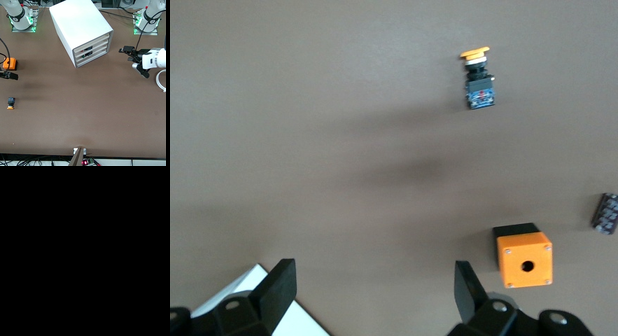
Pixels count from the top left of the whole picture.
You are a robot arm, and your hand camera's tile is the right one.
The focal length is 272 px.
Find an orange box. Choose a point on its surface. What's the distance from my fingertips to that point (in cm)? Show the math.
Where the fingertips would meet: at (377, 267), depth ~ 16.4 cm
Orange box: at (525, 260), depth ~ 41.8 cm
Ahead = object depth - fingertip depth = 41.8 - 16.4 = 25.4 cm
Right of the fingertips ~ 21.2 cm
Down from the fingertips ~ 8.3 cm
Total distance = sqrt(ahead**2 + right**2 + down**2) = sqrt(25.4**2 + 21.2**2 + 8.3**2) = 34.1 cm
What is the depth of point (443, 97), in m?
0.411
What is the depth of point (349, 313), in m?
0.560
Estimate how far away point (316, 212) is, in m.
0.491
